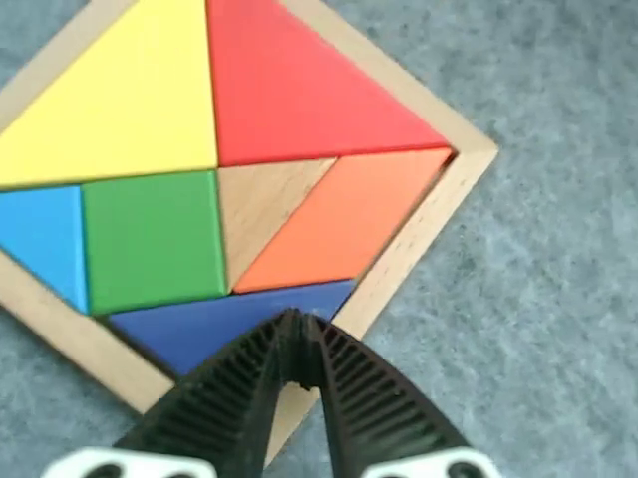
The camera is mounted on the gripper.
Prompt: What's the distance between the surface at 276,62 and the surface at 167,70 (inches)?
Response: 1.2

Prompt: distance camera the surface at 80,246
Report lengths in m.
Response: 0.117

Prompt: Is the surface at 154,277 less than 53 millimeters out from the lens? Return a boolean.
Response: False

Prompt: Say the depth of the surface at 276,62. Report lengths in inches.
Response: 5.0

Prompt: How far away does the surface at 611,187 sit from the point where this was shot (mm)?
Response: 135

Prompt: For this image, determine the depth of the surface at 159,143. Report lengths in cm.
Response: 12.1

